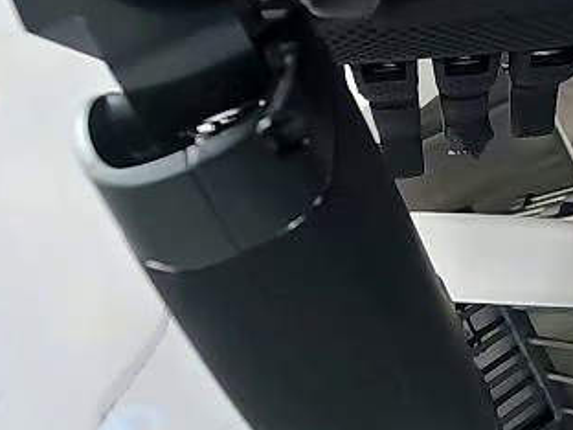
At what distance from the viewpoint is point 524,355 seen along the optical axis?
413mm

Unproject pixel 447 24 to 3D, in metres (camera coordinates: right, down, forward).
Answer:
(0.024, -0.029, 0.081)

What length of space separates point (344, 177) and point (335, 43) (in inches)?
1.08

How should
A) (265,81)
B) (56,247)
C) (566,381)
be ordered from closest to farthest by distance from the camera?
(265,81)
(566,381)
(56,247)

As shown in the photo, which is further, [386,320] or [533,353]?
[533,353]

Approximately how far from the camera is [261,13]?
0.064 meters

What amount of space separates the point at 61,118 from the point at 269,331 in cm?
53.4

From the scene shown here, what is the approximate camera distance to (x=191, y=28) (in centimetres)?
6.2

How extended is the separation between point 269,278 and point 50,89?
546mm

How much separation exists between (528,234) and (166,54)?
6.71 inches

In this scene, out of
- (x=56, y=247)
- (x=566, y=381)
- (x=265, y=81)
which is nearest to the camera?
(x=265, y=81)

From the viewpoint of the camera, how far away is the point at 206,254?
0.066 m

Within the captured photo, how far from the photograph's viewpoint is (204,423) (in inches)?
21.46

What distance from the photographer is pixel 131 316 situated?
0.546 m

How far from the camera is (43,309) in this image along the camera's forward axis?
0.538 m

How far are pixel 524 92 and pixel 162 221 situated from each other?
0.107m

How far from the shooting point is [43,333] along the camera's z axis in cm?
53.6

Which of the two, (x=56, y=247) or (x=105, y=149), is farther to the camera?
(x=56, y=247)

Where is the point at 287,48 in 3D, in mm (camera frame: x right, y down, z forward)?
(0, -19, 65)

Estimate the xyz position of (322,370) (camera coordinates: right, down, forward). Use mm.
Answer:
(5, 20, 72)

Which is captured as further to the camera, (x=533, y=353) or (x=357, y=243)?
(x=533, y=353)

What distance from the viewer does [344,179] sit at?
66 mm
